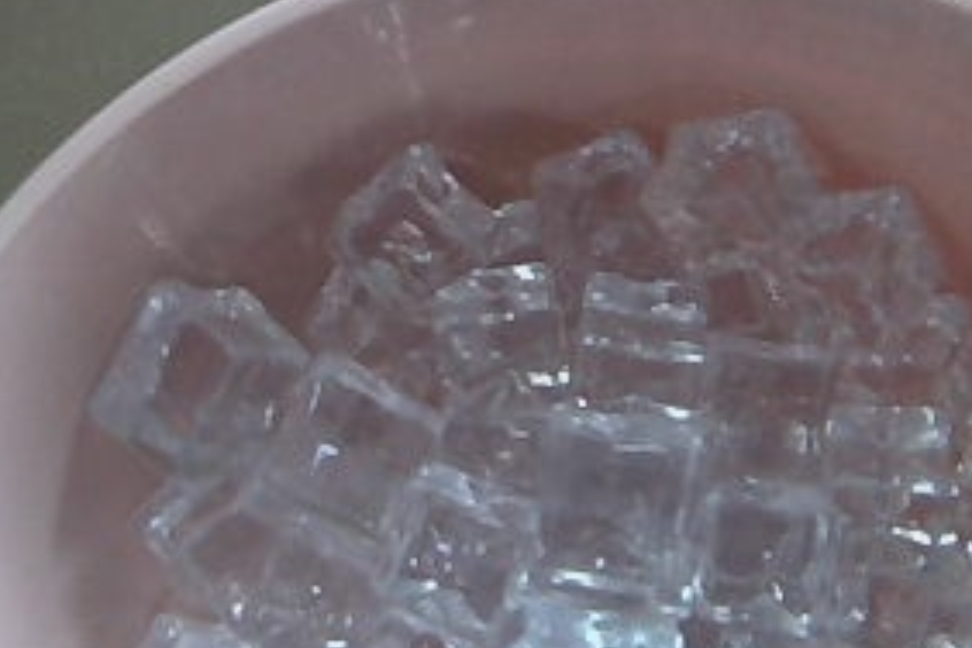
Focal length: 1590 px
[request] Suppose two copies of the ice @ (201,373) slid sideways at the same speed in opposite directions. Which way, left or right, is the one that exits the photo last going?
[reply] right
[request] Stitching this image onto the left end of a panorama, would the ice sit nearer the stitch line than the far edge?
[reply] no
